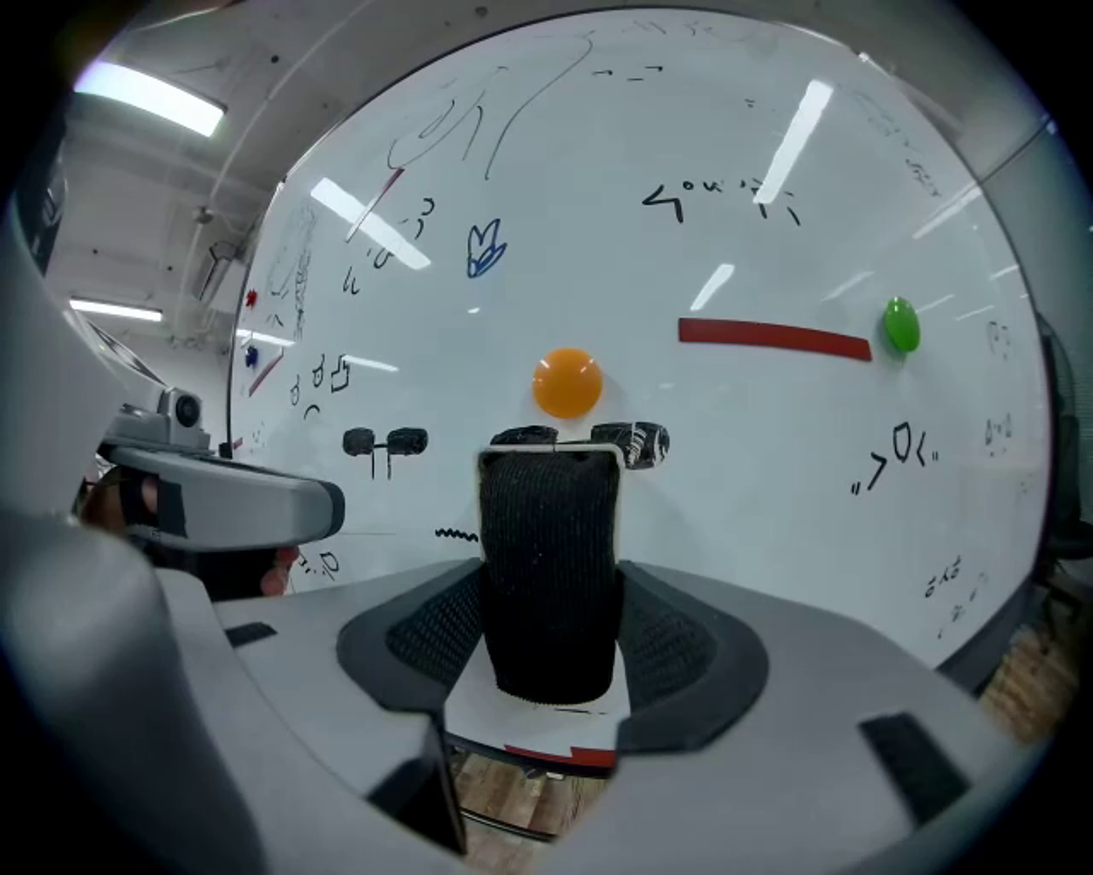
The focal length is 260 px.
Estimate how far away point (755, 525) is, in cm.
9.2
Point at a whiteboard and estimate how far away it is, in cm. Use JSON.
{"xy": [422, 229], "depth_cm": 13.4}
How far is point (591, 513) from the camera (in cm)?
8.2
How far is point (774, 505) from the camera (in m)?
0.090
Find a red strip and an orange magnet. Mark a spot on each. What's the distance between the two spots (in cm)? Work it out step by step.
Red strip: at (692, 328), depth ~ 9.8 cm
Orange magnet: at (567, 383), depth ~ 10.3 cm
Gap in the image plane ~ 5.9 cm
Depth gap = 10.3 - 9.8 = 0.5 cm
Straight-line distance = sqrt(gap in the image plane**2 + depth gap**2) = sqrt(5.9**2 + 0.5**2) = 5.9 cm
